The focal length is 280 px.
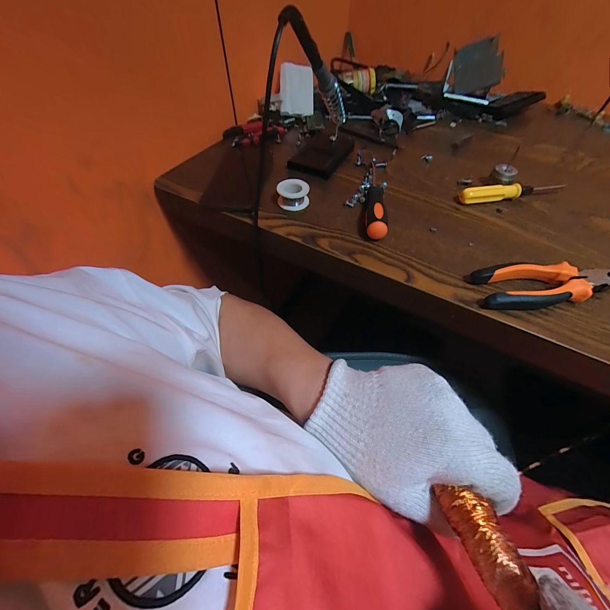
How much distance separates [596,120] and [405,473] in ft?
2.525

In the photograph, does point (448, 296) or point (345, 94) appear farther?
point (345, 94)

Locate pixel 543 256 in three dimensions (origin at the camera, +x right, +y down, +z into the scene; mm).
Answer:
(277, -57, 325)

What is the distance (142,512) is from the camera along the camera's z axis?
0.111 meters

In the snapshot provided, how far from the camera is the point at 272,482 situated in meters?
0.145

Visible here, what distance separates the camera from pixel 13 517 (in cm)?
9.6

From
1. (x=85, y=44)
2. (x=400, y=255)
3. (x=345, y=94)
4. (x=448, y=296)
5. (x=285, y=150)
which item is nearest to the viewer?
(x=85, y=44)

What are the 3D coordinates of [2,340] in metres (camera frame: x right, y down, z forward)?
(-0.145, 0.017, 0.133)

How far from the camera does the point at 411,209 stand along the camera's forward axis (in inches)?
14.92

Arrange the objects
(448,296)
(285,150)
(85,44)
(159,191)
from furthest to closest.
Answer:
(285,150) → (159,191) → (448,296) → (85,44)

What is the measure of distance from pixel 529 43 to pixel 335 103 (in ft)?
1.575

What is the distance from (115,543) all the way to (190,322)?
0.580 feet

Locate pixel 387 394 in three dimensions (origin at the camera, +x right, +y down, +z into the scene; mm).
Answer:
(60, 65, 203)

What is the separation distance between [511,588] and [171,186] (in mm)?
516

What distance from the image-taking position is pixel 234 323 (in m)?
0.317

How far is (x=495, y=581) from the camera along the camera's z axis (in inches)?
5.39

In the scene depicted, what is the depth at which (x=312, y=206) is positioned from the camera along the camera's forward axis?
1.266 ft

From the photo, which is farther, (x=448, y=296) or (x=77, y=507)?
(x=448, y=296)

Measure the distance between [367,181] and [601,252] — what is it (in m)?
0.295

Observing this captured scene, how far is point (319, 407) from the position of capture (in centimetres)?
21.2

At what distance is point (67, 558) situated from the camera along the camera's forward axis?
0.318 feet

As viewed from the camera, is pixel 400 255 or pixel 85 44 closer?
pixel 85 44

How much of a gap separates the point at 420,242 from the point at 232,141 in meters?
0.366
